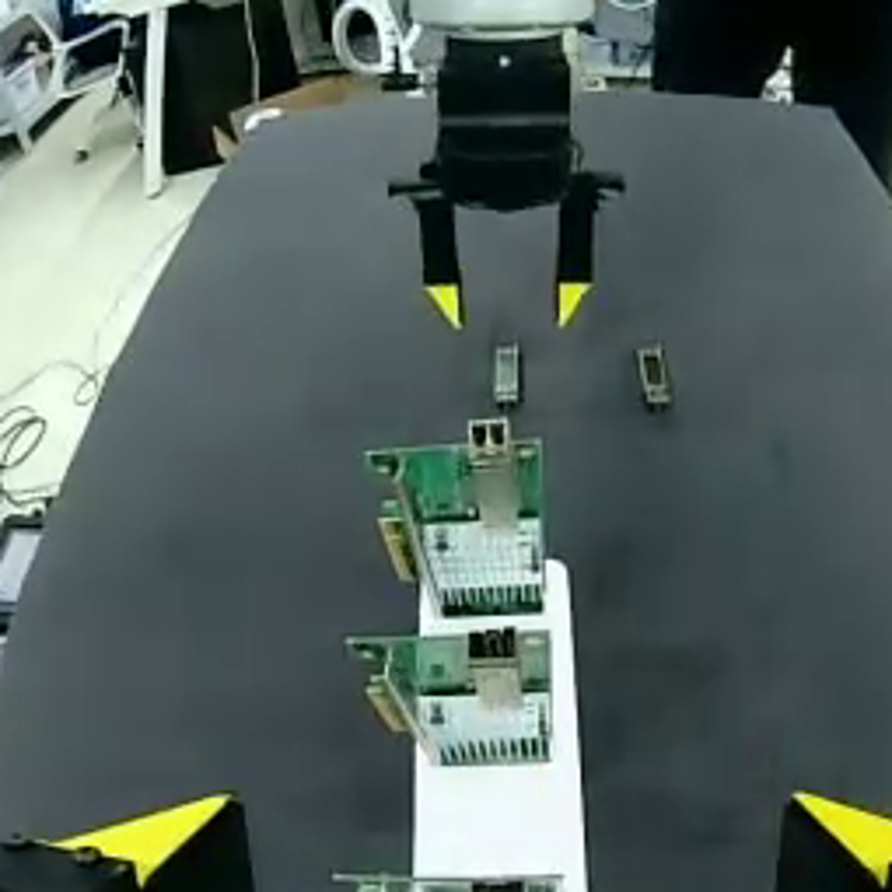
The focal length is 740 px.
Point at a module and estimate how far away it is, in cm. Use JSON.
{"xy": [466, 694], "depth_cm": 25.8}
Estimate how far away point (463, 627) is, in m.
0.379
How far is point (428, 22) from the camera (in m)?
0.291
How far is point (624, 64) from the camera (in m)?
2.145
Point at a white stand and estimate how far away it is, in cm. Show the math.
Location: (491, 820)
Edge pixels: (418, 781), (578, 781)
Span in the image = 578 - 418 = 160 px
True span ≈ 7.7 cm
Distance = focal length · true span / span in the image = 740 · 7.7 / 160 = 35.6 cm
